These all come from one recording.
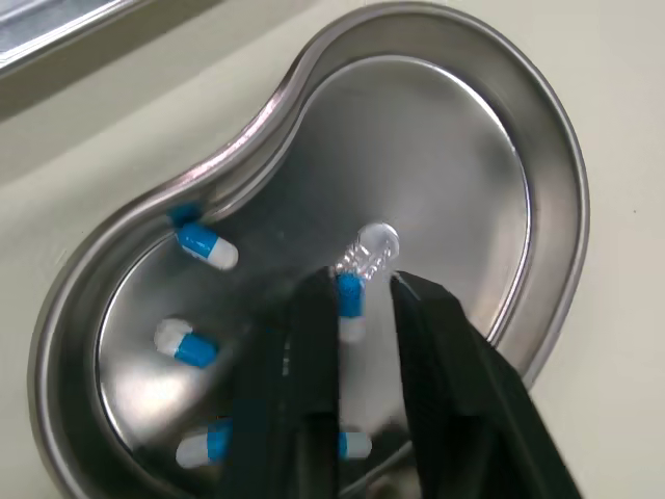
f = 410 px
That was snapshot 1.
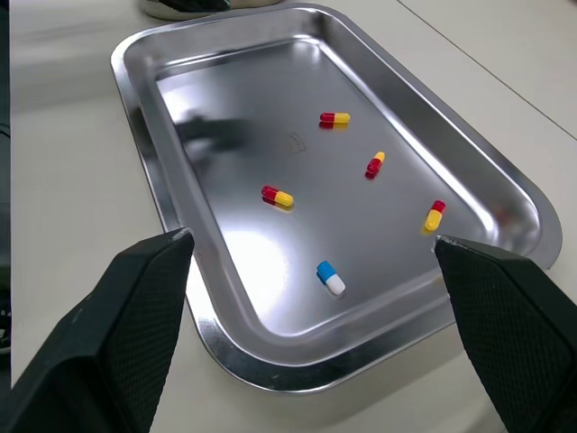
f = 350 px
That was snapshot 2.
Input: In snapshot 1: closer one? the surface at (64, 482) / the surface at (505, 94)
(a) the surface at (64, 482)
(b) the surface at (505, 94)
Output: (a) the surface at (64, 482)
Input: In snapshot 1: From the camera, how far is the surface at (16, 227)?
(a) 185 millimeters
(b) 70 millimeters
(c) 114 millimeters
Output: (c) 114 millimeters
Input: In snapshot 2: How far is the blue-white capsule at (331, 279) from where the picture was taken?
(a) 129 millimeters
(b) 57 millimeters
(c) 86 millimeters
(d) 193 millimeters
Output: (d) 193 millimeters
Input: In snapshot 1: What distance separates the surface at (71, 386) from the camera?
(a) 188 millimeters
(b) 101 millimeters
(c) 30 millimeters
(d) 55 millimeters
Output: (b) 101 millimeters
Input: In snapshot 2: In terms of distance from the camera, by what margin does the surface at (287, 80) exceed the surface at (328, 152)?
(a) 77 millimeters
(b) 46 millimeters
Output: (b) 46 millimeters
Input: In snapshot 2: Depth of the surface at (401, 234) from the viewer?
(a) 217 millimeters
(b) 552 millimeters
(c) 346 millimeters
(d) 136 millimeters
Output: (a) 217 millimeters
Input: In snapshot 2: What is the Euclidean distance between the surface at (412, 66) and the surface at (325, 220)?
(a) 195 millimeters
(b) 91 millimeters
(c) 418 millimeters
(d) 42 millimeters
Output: (a) 195 millimeters
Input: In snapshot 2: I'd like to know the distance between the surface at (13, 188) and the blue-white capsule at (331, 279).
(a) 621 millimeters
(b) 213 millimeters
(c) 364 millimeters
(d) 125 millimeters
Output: (b) 213 millimeters
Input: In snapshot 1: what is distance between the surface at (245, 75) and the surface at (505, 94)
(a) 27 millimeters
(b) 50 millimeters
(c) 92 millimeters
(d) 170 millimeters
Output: (c) 92 millimeters
